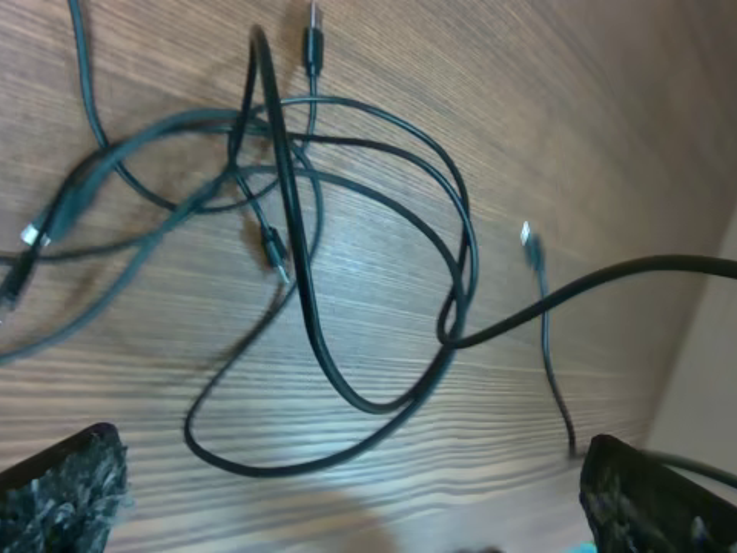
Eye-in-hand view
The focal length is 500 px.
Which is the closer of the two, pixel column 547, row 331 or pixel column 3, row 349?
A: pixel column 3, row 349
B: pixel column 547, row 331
A
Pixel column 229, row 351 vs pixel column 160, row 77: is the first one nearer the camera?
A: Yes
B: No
B
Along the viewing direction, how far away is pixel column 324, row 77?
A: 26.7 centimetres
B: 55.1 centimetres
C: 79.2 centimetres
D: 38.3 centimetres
A
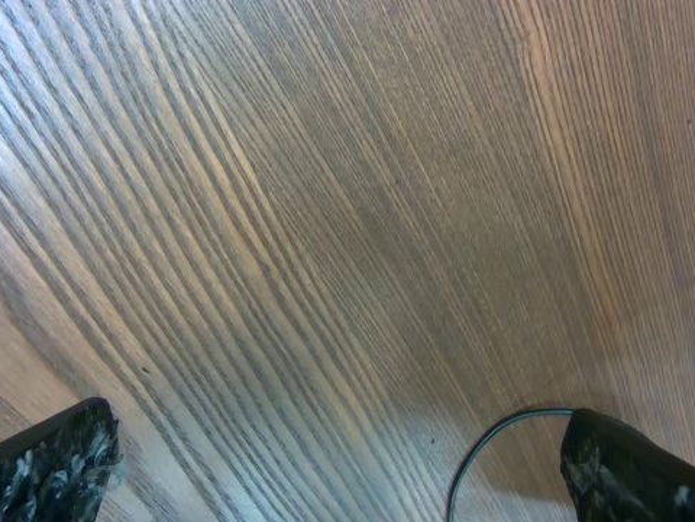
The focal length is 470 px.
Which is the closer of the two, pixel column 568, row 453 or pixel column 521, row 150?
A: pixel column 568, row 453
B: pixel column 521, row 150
A
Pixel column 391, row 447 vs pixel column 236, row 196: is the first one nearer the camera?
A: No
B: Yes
A
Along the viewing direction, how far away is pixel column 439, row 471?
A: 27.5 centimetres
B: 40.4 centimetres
A
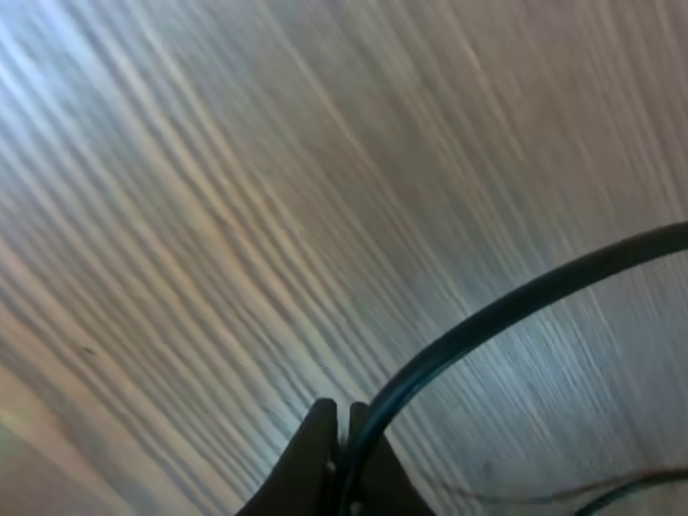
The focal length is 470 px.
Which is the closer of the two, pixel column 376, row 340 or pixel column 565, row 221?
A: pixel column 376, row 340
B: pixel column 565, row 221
B
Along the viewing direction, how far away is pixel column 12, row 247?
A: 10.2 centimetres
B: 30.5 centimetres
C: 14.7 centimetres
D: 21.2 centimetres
C
